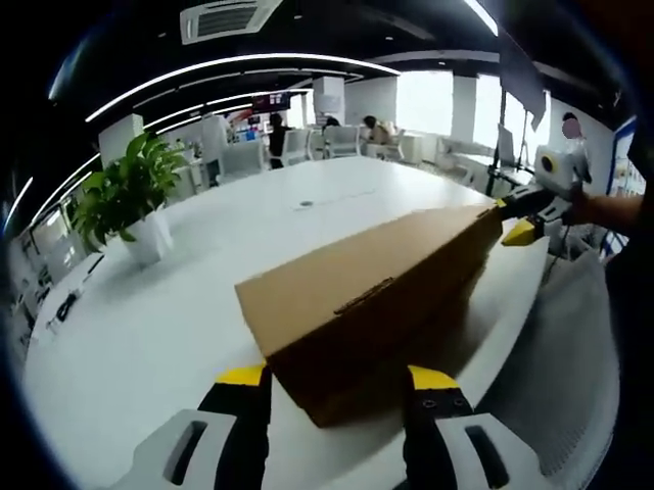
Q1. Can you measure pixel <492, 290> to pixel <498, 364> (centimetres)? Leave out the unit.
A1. 15.4

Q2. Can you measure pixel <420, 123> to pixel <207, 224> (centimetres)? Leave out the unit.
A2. 508.6

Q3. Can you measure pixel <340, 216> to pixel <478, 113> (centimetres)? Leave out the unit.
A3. 455.1

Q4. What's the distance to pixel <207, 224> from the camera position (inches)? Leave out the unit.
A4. 22.2

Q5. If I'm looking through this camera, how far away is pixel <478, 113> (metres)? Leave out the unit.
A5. 2.733

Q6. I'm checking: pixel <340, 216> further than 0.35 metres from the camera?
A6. yep

